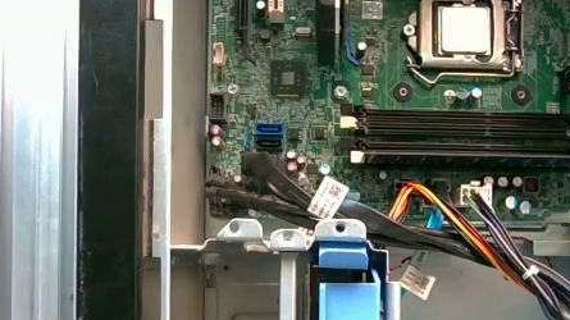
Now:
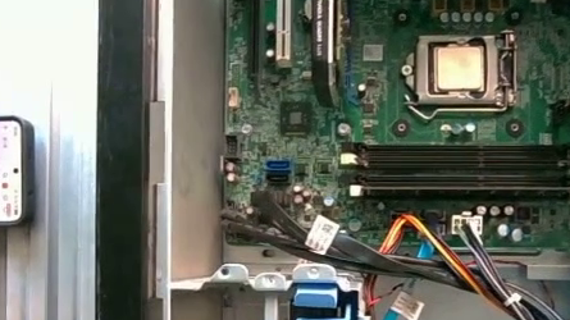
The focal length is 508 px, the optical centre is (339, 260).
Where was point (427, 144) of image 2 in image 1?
[430, 109]
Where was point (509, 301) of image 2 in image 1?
[527, 274]
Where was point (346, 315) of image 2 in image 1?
[375, 280]
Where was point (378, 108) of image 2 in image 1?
[378, 70]
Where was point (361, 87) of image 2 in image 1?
[361, 46]
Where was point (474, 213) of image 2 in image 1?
[482, 183]
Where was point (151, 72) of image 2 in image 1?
out of view
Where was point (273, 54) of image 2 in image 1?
[264, 6]
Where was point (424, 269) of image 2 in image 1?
[438, 239]
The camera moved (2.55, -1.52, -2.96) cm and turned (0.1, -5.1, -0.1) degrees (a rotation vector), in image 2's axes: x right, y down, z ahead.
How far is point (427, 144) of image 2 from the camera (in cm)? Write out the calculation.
Same point in image 1: (430, 109)
Lens distortion: small
Without the rotation = (430, 109) rotated by (-0.1, 5.1, 0.1) degrees = (478, 107)
Parallax in x = 478 - 427 = 51 px
Pixels from centre = 478 - 339 = 139 px
Depth = (focal length * move right - pixels from centre * move ahead) / parallax = (508 * 2.55 - 139 * (-2.96)) / 51 = (1295.4 - (-411.44)) / 51 = 1706.84 / 51 = 33.5 cm
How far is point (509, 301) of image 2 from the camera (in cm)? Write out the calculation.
Same point in image 1: (527, 274)
Lens distortion: small
Without the rotation = (527, 274) rotated by (-0.1, 5.1, 0.1) degrees = (580, 276)
Parallax in x = 580 - 509 = 71 px
Pixels from centre = 580 - 339 = 241 px
Depth = (focal length * move right - pixels from centre * move ahead) / parallax = (508 * 2.55 - 241 * (-2.96)) / 71 = (1295.4 - (-713.36)) / 71 = 2008.76 / 71 = 28.3 cm
